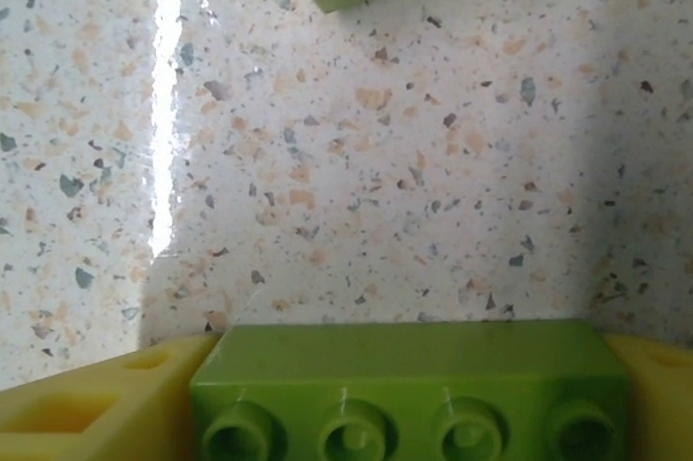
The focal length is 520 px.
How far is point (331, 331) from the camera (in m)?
0.090
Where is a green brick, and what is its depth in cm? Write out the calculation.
Location: (521, 400)
Edges: (192, 401), (627, 401)
Size in the image = 627 − 192 = 435 px
Actual size ≈ 6.2 cm
Distance = focal length × actual size ÷ size in the image = 520 × 6.2 ÷ 435 = 7.4 cm
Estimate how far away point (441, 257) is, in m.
0.091
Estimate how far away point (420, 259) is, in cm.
9.1
